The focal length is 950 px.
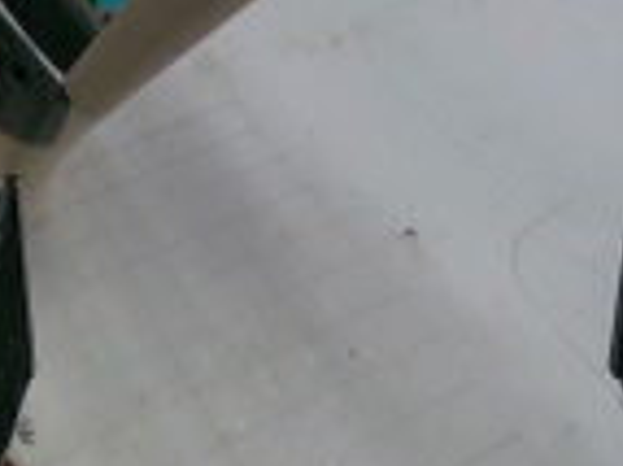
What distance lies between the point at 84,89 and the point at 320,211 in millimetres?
148

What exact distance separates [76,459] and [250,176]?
12.4cm

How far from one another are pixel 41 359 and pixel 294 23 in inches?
7.60

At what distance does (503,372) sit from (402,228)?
0.211ft

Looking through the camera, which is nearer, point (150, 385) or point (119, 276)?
point (150, 385)

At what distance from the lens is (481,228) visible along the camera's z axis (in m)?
0.32

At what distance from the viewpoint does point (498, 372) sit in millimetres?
282

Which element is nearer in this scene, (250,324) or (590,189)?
(250,324)

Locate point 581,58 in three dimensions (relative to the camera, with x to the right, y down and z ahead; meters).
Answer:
(0.105, -0.069, 0.381)

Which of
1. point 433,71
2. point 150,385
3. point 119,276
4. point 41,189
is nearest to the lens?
point 150,385

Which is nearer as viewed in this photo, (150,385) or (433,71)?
(150,385)

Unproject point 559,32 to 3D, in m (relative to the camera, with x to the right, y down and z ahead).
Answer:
(0.100, -0.082, 0.393)

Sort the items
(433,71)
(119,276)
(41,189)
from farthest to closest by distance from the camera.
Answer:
(433,71) → (41,189) → (119,276)

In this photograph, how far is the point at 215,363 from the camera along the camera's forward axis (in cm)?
29.1

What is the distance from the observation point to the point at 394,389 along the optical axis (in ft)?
0.92

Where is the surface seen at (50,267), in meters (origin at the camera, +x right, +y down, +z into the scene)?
(-0.092, 0.012, 0.324)

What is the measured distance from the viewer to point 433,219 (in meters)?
0.33

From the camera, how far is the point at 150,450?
0.27m

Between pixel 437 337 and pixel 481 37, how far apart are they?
0.512 ft

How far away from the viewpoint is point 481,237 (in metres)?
0.32

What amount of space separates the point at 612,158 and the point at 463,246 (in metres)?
0.07

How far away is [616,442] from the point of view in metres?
0.26

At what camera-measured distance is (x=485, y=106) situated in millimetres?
365
